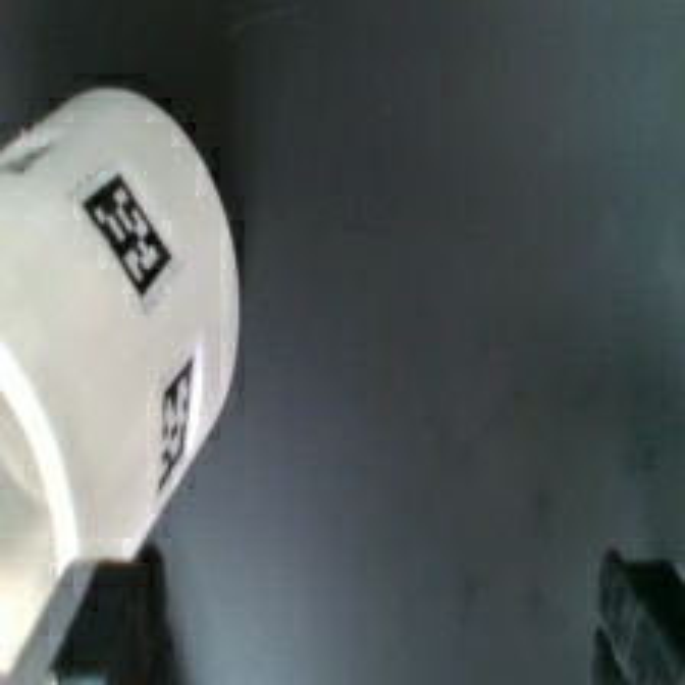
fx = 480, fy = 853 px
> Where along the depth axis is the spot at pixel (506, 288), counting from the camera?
Approximately 197 mm.
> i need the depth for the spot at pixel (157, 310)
Approximately 137 mm.
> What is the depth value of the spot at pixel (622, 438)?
Approximately 210 mm.
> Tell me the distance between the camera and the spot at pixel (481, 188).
Approximately 190 mm.
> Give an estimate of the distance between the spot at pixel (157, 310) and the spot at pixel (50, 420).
Approximately 42 mm.
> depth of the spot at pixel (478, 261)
Approximately 195 mm.
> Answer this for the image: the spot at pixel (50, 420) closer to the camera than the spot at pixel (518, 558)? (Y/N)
Y.
